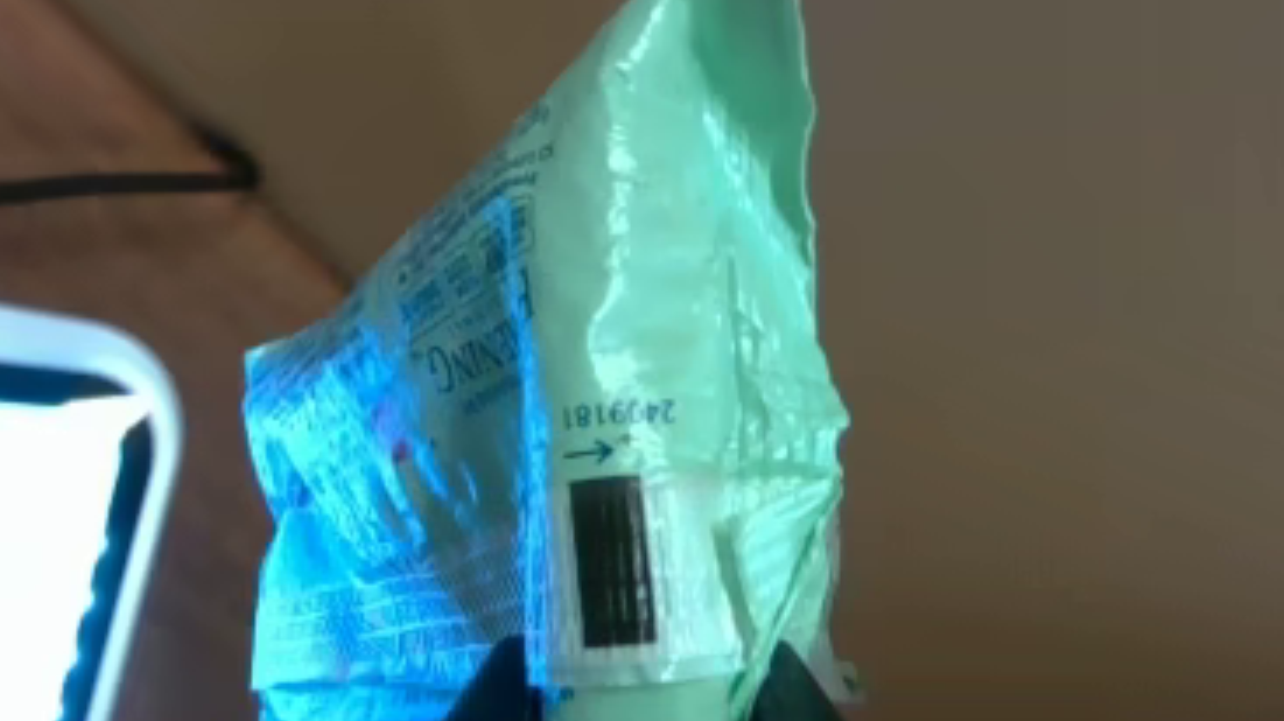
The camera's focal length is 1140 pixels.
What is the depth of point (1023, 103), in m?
0.25
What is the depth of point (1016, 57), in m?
0.24
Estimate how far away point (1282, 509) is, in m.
0.35
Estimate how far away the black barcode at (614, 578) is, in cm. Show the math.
True size ≈ 1.1 cm
Endpoints: (604, 477), (621, 644)
Size in the image = √((621 − 604)² + (644 − 477)²) = 168 px
Distance = focal length × true size ÷ size in the image = 1140 × 1.1 ÷ 168 = 7.5 cm
